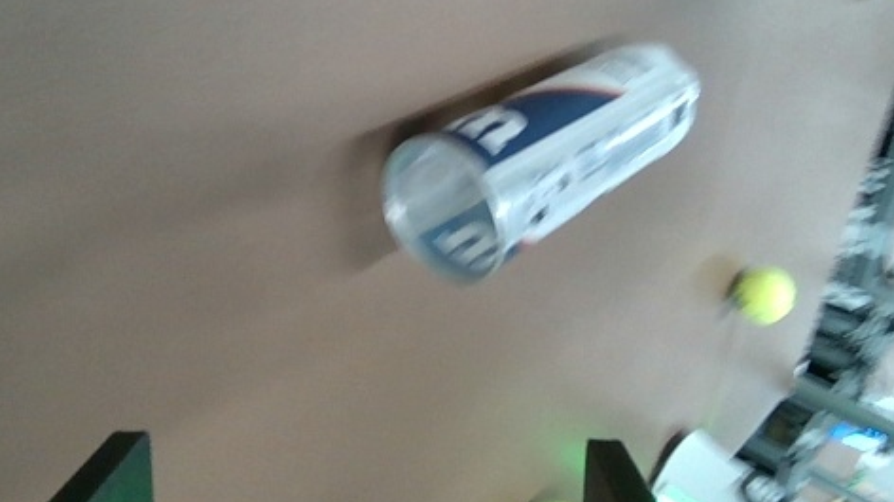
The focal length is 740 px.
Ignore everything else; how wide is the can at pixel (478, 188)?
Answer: 3 inches
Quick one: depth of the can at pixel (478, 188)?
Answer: 13 inches
